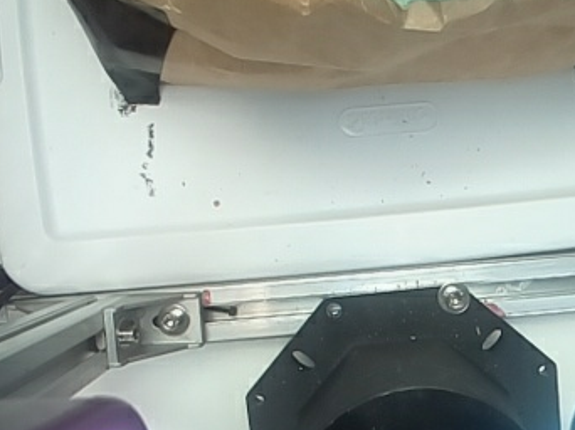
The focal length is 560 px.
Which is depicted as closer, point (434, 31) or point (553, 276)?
point (434, 31)

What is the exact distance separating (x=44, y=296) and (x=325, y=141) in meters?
0.186

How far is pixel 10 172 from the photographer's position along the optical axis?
32.3 cm

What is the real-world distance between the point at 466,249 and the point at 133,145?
0.614ft

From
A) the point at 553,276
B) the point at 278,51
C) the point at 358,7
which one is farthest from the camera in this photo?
the point at 553,276

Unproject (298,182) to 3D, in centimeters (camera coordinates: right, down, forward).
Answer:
(0.6, -1.7, 29.7)

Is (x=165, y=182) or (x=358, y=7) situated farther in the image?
(x=165, y=182)

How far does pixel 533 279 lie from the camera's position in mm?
277

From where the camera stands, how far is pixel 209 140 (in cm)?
30.4

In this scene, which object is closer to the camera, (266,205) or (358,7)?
(358,7)

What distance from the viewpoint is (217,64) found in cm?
23.0

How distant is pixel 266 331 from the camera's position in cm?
30.1

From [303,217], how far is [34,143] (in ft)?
0.512

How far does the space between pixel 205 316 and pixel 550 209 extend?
193 mm

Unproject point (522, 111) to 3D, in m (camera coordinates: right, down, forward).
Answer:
(0.121, -0.054, 0.279)

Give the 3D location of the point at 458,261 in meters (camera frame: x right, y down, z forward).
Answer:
(0.089, 0.024, 0.286)

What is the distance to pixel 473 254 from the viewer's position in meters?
0.283

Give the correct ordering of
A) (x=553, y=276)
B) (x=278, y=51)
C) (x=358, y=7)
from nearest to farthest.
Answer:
(x=358, y=7), (x=278, y=51), (x=553, y=276)

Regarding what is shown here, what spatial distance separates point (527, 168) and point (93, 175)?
0.233 m

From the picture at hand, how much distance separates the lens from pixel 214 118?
30.3cm

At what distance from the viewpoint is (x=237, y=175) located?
302mm

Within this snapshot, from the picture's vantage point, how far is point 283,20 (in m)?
0.169
